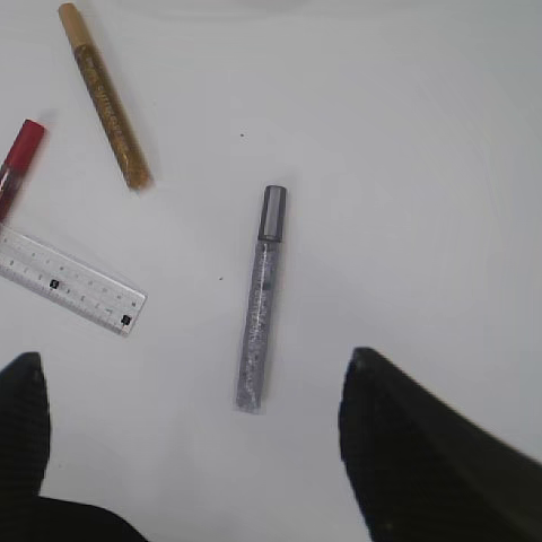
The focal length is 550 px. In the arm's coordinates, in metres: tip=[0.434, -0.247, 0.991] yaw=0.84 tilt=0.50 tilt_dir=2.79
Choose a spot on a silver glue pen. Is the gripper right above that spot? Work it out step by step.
Silver glue pen: at (260, 299)
Going straight down, the gripper lands at: (252, 305)
Gap right in the picture ≈ 0.004 m
Gap up in the picture ≈ 0.004 m
Picture right, in the arm's axes = (cos(yaw), sin(yaw)) = (cos(0.84), sin(0.84)) = (0.667, 0.745)
Picture up, in the arm's axes = (-sin(yaw), cos(yaw)) = (-0.745, 0.667)
Move = gap right × picture right + gap up × picture up = 0.004 × (0.667, 0.745) + 0.004 × (-0.745, 0.667) = (0.000, 0.006) m
Goal = tip + move = (0.434, -0.247) + (0.000, 0.006) = (0.434, -0.241) m
Distance to move = √(0.000² + 0.006²) = 0.006 m
Lined up (within 0.02 m)? 0.006 < 0.02, so yes
